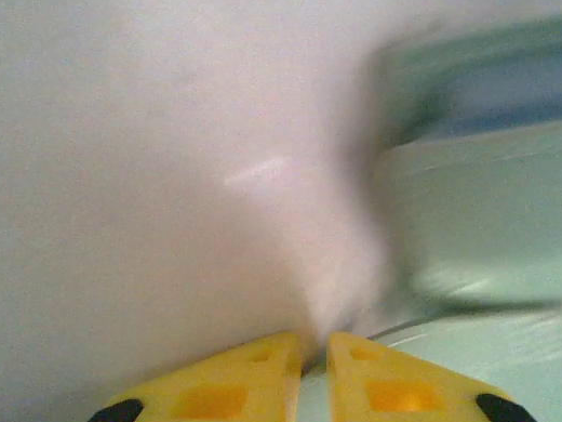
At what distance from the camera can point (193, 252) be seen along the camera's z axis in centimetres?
7.2

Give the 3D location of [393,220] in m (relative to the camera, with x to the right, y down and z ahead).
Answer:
(0.022, 0.002, 0.082)

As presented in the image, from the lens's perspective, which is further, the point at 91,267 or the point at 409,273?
the point at 409,273

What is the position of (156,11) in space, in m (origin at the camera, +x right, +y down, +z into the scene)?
(-0.016, -0.026, 0.055)

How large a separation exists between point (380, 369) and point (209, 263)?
0.114 feet

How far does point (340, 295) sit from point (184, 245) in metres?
0.038

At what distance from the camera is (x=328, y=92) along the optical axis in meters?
0.074

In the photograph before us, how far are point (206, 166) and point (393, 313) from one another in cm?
5.8

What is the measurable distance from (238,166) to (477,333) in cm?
6.7

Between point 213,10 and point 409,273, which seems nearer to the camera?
point 213,10

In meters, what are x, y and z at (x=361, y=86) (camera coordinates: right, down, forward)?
(0.015, -0.023, 0.077)

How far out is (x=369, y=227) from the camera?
88mm

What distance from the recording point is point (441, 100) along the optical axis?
2.99 inches

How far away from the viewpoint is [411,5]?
7.6cm

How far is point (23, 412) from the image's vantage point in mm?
68

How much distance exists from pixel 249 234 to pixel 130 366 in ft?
0.099

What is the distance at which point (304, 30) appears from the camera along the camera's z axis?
0.220 feet

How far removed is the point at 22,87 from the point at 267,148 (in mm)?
36

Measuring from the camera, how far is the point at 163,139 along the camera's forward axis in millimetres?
62

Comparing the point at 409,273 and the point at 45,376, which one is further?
the point at 409,273

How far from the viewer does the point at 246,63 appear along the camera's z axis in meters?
0.064
